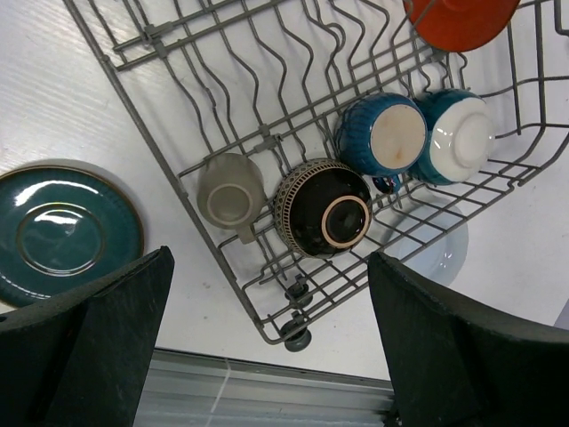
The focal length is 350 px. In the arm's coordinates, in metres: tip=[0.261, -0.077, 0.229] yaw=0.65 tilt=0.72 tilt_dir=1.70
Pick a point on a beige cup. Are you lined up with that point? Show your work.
Beige cup: pixel (232, 197)
Spot straight below the gripper: (189, 177)
Offset right in the image ≈ 0.028 m
Offset up in the image ≈ -0.010 m
Image right, in the arm's axes = (cos(yaw), sin(yaw)) = (cos(0.65), sin(0.65)) = (0.796, 0.605)
Image up, in the arm's axes = (-sin(yaw), cos(yaw)) = (-0.605, 0.796)
Move = offset right * image right + offset up * image up = 0.028 * (0.796, 0.605) + (-0.010) * (-0.605, 0.796) = (0.028, 0.009) m
New position = tip + move = (0.261, -0.077) + (0.028, 0.009) = (0.289, -0.068) m
Length of the move = sqrt(0.028^2 + 0.009^2) = 0.029 m
Lined up (within 0.02 m)? 0.029 >= 0.02, so no
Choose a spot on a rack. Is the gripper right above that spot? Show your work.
Rack: pixel (305, 73)
Spot straight below the gripper: (189, 177)
Offset right in the image ≈ 0.120 m
Offset up in the image ≈ 0.102 m
Image right, in the arm's axes = (cos(yaw), sin(yaw)) = (cos(0.65), sin(0.65)) = (0.796, 0.605)
Image up, in the arm's axes = (-sin(yaw), cos(yaw)) = (-0.605, 0.796)
Move = offset right * image right + offset up * image up = 0.120 * (0.796, 0.605) + 0.102 * (-0.605, 0.796) = (0.034, 0.154) m
New position = tip + move = (0.261, -0.077) + (0.034, 0.154) = (0.295, 0.077) m
Length of the move = sqrt(0.034^2 + 0.154^2) = 0.158 m
Lined up (within 0.02 m)? 0.158 >= 0.02, so no
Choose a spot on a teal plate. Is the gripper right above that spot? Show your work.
Teal plate: pixel (69, 229)
Spot straight below the gripper: (189, 177)
Offset right in the image ≈ -0.109 m
Offset up in the image ≈ -0.041 m
Image right, in the arm's axes = (cos(yaw), sin(yaw)) = (cos(0.65), sin(0.65)) = (0.796, 0.605)
Image up, in the arm's axes = (-sin(yaw), cos(yaw)) = (-0.605, 0.796)
Move = offset right * image right + offset up * image up = -0.109 * (0.796, 0.605) + (-0.041) * (-0.605, 0.796) = (-0.062, -0.099) m
New position = tip + move = (0.261, -0.077) + (-0.062, -0.099) = (0.199, -0.176) m
Length of the move = sqrt((-0.062)^2 + (-0.099)^2) = 0.117 m
Lined up (within 0.02 m)? 0.117 >= 0.02, so no
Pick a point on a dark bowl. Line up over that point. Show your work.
Dark bowl: pixel (323, 200)
Spot straight below the gripper: (189, 177)
Offset right in the image ≈ 0.115 m
Offset up in the image ≈ -0.019 m
Image right, in the arm's axes = (cos(yaw), sin(yaw)) = (cos(0.65), sin(0.65)) = (0.796, 0.605)
Image up, in the arm's axes = (-sin(yaw), cos(yaw)) = (-0.605, 0.796)
Move = offset right * image right + offset up * image up = 0.115 * (0.796, 0.605) + (-0.019) * (-0.605, 0.796) = (0.103, 0.054) m
New position = tip + move = (0.261, -0.077) + (0.103, 0.054) = (0.364, -0.023) m
Length of the move = sqrt(0.103^2 + 0.054^2) = 0.116 m
Already lined up (within 0.02 m)? 0.116 >= 0.02, so no
